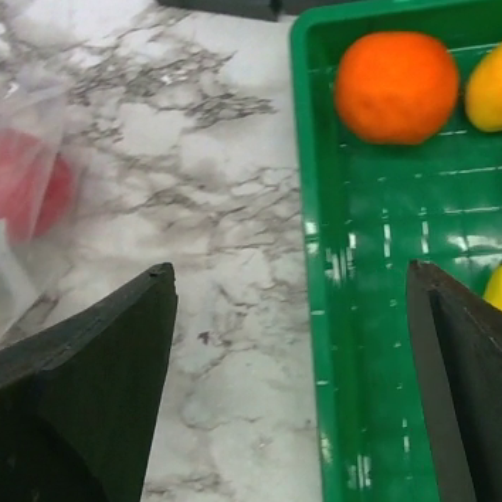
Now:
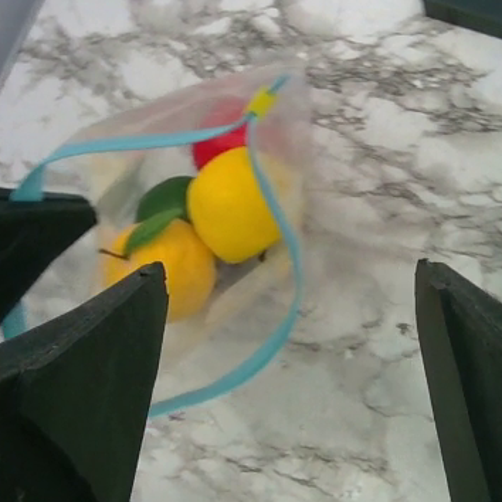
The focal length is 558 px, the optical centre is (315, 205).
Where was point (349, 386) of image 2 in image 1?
[165, 410]
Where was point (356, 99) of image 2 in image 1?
[108, 109]
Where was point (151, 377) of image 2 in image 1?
on the gripper
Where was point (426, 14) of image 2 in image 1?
[159, 4]
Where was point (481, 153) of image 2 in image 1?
[242, 140]
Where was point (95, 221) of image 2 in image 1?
moved
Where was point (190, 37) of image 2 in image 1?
out of view
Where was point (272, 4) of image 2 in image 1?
out of view
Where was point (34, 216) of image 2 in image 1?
moved
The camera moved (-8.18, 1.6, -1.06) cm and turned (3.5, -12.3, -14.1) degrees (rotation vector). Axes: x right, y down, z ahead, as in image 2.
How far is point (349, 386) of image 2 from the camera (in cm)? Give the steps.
Match in image 1: (165, 410)
Lens distortion: small
Without the rotation = (165, 410) rotated by (-3.5, 12.3, 14.1) degrees = (237, 412)
Disparity in x = 237 - 349 = -112 px
Pixels from centre = 237 - 315 = -78 px
Depth = (focal length * move right - pixels from centre * move ahead) / disparity = (558 * (-8.18) - (-78) * (-1.06)) / (-112) = (-4564.44 - 82.68) / (-112) = -4647.12 / (-112) = 41.5 cm
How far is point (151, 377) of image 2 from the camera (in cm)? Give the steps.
Match in image 1: it moves with the camera, so can't triangulate
Depth by eye: about 13.2 cm
